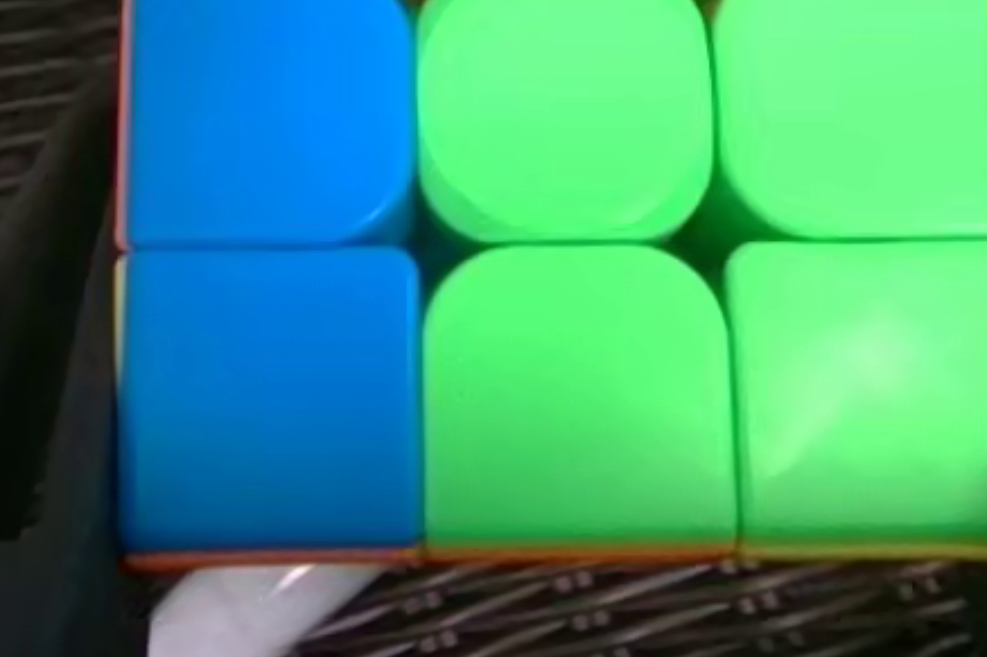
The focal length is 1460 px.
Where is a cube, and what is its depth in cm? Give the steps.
Pixel: (568, 125)
Opposite edges: (418, 99), (712, 99)
Span in pixels = 712 - 418 = 294 px
True span ≈ 2.0 cm
Depth = focal length × true span / span in pixels = 1460 × 2.0 / 294 = 9.9 cm
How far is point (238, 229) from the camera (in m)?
0.097
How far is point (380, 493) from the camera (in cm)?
9.3
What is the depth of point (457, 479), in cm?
9.4
